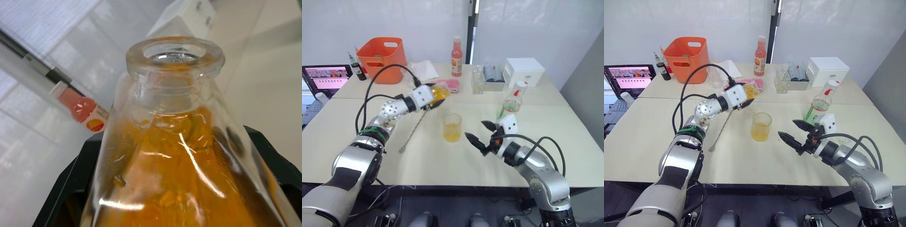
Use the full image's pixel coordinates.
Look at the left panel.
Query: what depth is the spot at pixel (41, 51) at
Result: 62.9 cm
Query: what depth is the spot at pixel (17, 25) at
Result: 59.8 cm
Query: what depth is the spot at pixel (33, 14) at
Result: 62.6 cm
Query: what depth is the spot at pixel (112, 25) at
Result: 78.3 cm
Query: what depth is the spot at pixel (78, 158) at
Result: 6.8 cm
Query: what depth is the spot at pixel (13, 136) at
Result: 56.7 cm
